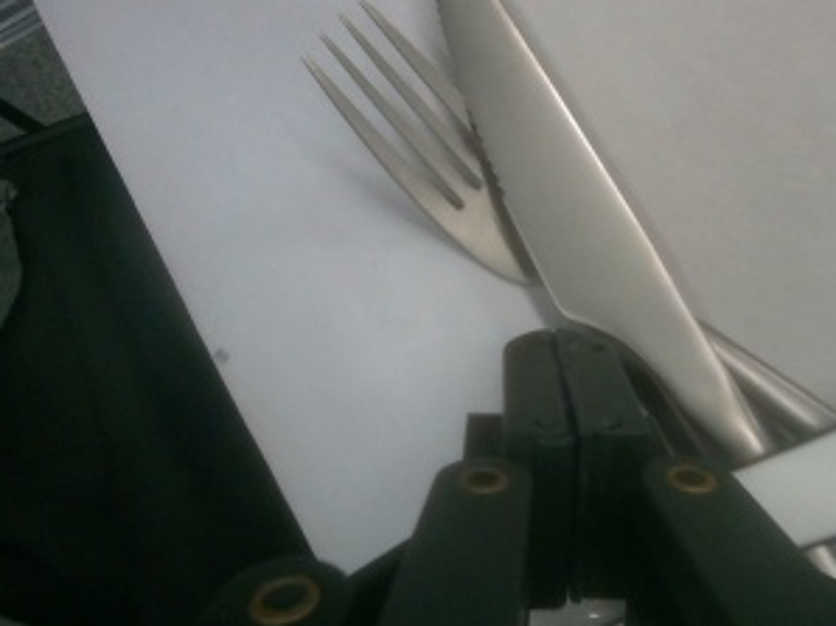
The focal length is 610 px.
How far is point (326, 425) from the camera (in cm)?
12.0
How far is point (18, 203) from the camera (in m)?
0.19
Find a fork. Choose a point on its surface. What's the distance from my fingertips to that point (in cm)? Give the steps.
Where the fingertips would meet: pixel (546, 372), depth ≈ 11.2 cm
Fork: pixel (447, 186), depth ≈ 13.1 cm
Forward = object depth - fingertip depth = 13.1 - 11.2 = 1.9 cm
Right of the fingertips ≈ -2.0 cm
Down from the fingertips ≈ -3.9 cm
Distance = sqrt(forward^2 + right^2 + down^2) = sqrt(1.9^2 + (-2.0)^2 + (-3.9)^2) = 4.8 cm
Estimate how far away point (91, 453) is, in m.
0.17
